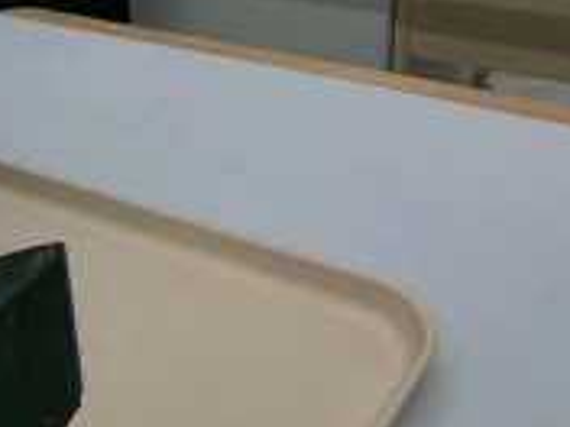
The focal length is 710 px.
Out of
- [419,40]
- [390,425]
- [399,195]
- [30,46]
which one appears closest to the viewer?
[390,425]

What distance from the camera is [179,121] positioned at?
421mm

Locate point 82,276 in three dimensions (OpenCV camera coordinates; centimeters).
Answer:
(-7.7, 2.4, 27.5)

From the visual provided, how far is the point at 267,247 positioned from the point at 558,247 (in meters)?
0.12

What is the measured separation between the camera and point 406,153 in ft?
1.24

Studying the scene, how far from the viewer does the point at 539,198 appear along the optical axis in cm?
32.9

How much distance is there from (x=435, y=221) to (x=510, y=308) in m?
0.07

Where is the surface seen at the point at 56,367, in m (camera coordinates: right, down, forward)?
(-0.026, 0.017, 0.081)

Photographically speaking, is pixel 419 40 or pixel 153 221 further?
pixel 419 40

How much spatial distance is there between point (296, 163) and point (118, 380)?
0.17 metres

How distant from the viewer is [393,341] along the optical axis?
0.776 ft

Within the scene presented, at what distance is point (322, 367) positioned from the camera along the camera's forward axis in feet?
0.74

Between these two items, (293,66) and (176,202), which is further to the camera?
(293,66)

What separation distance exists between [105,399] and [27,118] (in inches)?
10.04

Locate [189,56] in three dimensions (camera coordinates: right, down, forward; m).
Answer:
(-0.070, -0.117, 0.532)

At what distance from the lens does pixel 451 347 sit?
0.774ft

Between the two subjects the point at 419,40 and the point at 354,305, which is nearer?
the point at 354,305

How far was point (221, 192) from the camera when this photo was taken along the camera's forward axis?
13.37 inches

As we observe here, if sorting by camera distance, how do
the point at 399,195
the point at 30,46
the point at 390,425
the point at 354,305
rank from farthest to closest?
1. the point at 30,46
2. the point at 399,195
3. the point at 354,305
4. the point at 390,425

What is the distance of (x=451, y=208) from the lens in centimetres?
32.2

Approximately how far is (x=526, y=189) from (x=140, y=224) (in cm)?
18.3

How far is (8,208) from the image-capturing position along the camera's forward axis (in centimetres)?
32.1

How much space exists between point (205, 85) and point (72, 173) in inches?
5.59
